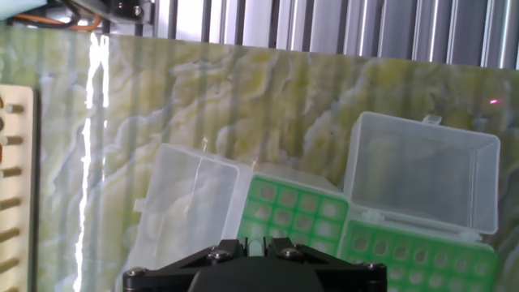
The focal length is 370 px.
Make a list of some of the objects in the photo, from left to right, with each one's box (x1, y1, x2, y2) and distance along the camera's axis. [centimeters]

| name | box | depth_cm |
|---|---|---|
| green pipette tip box | [238, 175, 349, 256] | 30.3 |
| green pipette tip box | [340, 221, 499, 292] | 30.3 |

